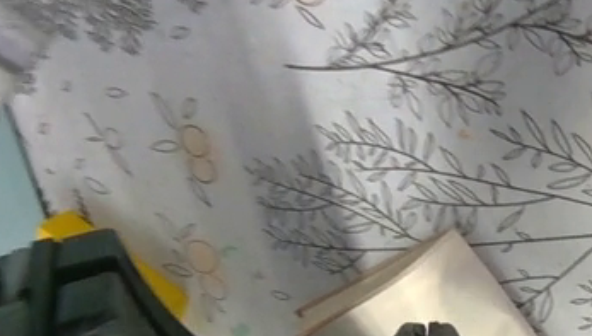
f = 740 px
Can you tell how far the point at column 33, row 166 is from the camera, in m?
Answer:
Around 0.253 metres.
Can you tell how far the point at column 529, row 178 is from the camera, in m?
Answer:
Around 0.150 metres.
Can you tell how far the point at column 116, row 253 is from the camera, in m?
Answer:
Around 0.157 metres.
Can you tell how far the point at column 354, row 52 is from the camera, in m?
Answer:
Around 0.165 metres.
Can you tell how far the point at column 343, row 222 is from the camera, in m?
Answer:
Around 0.185 metres.
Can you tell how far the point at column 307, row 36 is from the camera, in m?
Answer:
Around 0.171 metres.
